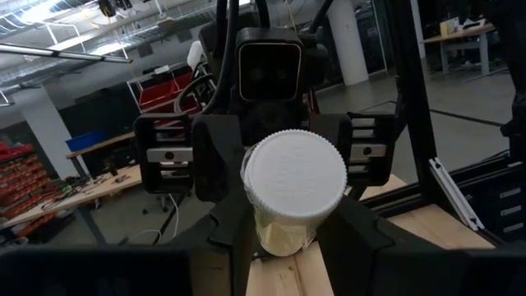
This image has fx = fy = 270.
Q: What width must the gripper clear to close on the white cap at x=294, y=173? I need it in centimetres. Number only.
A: 2.6
